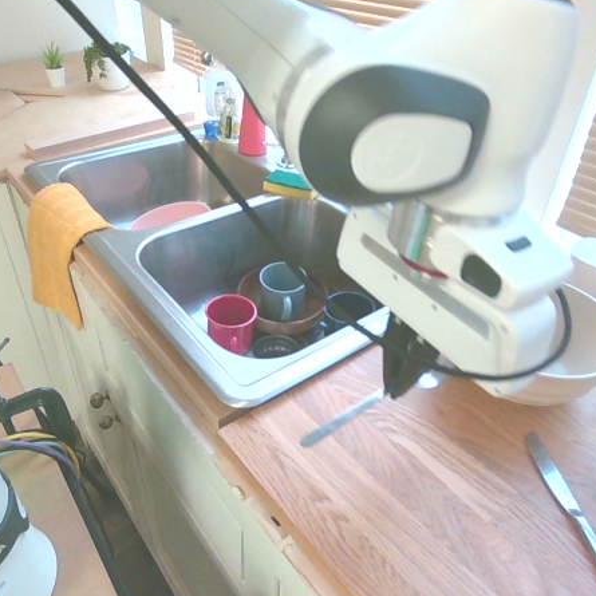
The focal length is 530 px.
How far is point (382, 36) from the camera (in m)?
0.293
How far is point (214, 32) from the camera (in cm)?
35.1
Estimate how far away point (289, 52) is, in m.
0.336
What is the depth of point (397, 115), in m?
0.278
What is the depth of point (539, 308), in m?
0.353
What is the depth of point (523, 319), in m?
0.345
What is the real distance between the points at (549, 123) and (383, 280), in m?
0.177
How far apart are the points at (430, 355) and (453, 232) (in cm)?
14.6
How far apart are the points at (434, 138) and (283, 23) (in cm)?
14.3
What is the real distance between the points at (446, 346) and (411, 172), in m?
0.168
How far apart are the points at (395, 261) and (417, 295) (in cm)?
3.4
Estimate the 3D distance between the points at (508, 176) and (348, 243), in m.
0.169
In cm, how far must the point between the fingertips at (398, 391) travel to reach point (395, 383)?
2.2
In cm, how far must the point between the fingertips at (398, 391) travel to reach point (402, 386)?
2.8
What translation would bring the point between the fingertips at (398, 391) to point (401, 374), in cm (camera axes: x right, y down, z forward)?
-0.6, -2.2, -2.8
